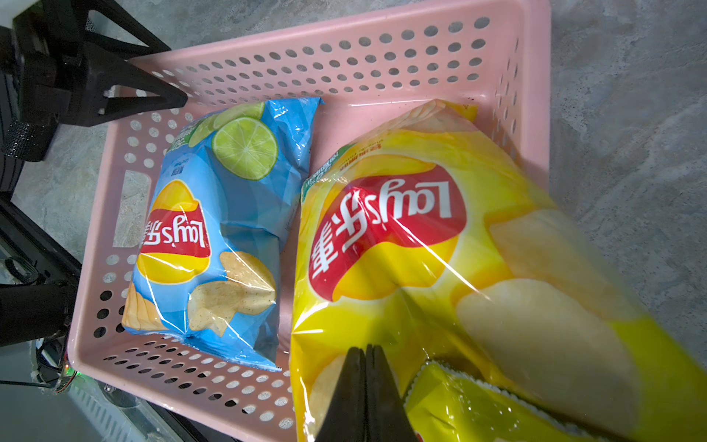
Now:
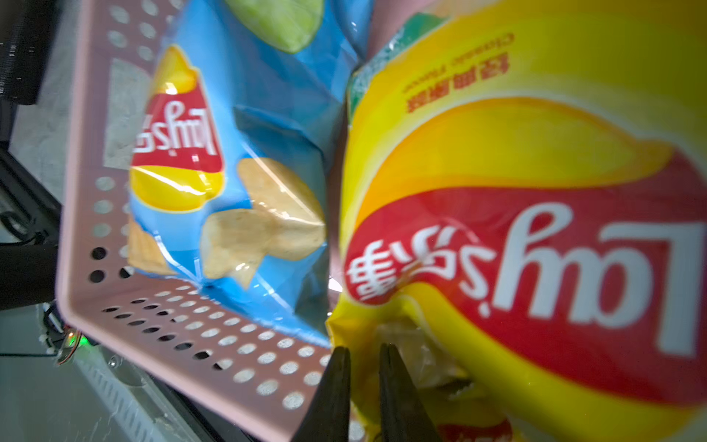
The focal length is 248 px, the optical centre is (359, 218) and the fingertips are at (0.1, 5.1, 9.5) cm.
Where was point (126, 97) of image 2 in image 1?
[131, 186]
